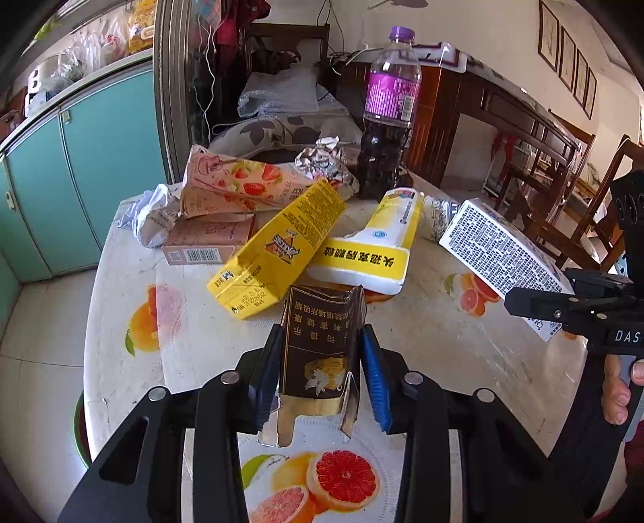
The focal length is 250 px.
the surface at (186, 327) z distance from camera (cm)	16
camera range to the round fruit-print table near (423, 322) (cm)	19
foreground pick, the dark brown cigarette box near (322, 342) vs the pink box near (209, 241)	dark brown cigarette box
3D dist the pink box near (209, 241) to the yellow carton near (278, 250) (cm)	9
